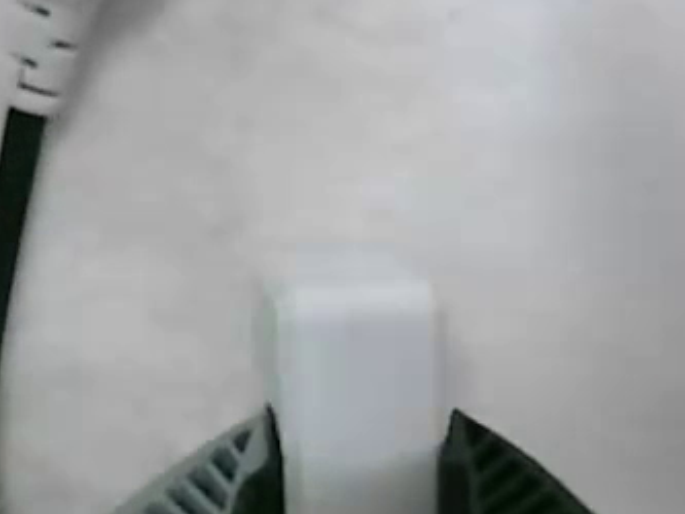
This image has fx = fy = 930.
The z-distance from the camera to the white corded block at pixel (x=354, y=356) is 113 millimeters.
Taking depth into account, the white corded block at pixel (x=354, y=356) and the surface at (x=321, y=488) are 18 millimeters apart.
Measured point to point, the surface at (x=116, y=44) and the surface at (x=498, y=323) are 65 millimeters apart.
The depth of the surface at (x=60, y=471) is 148 millimeters.
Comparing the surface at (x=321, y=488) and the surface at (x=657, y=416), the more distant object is the surface at (x=657, y=416).
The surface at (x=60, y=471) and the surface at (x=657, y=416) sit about 93 millimeters from each other.
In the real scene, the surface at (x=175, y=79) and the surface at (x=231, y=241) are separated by 24 millimeters, point to point.
